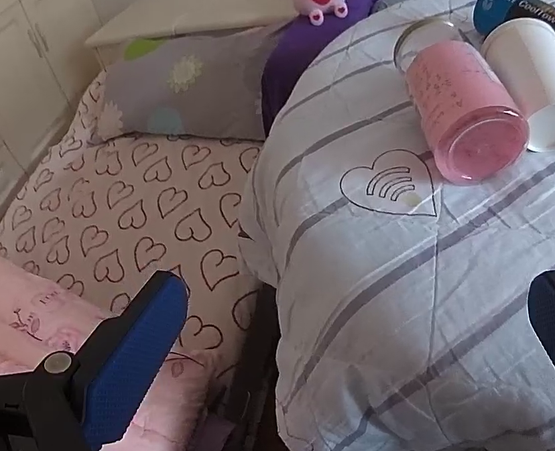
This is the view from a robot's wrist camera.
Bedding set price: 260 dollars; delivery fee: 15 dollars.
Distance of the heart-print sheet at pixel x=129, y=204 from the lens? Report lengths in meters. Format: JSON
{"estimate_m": 1.018}
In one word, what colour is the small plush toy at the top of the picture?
Pink
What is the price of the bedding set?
The bedding set costs 260 dollars.
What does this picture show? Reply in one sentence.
A gripper's blue-padded fingers reach over a bedroom scene with a heart-patterned sheet, a grey pillow, and a striped quilt with several cup-like containers lying on it.
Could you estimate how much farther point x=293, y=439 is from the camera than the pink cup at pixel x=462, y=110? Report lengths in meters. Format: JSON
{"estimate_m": 0.095}
